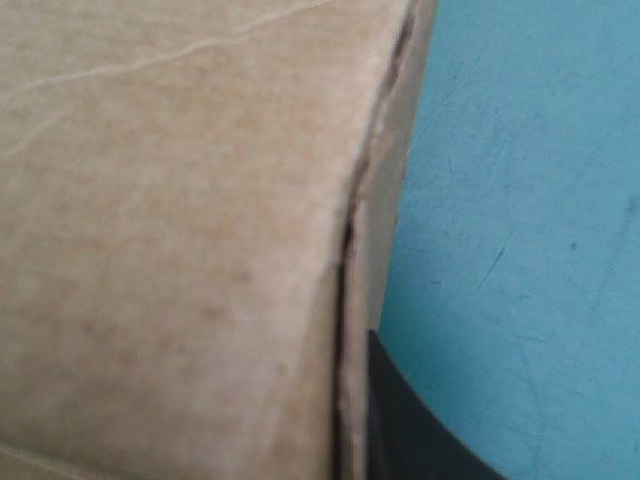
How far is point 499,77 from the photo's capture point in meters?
0.31

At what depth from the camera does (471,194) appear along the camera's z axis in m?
0.31

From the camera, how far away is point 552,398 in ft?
0.93

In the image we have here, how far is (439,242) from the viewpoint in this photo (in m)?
0.31

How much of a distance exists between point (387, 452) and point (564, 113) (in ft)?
0.92

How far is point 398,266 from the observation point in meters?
0.31

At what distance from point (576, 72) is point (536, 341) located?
150mm

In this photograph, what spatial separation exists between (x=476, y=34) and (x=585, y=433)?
22.4 centimetres

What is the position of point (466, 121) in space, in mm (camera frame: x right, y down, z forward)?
(84, -68, 314)

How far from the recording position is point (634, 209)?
290 mm

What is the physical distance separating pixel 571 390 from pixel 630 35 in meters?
0.20

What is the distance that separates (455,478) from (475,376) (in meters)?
0.24

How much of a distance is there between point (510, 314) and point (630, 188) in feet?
0.30

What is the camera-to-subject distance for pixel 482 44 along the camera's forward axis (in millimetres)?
319

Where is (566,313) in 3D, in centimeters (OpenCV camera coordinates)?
(12.8, 3.8, 28.9)

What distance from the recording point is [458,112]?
315mm

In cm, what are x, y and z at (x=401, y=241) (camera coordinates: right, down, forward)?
(4.6, 0.1, 31.0)

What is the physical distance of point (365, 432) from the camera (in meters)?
0.09
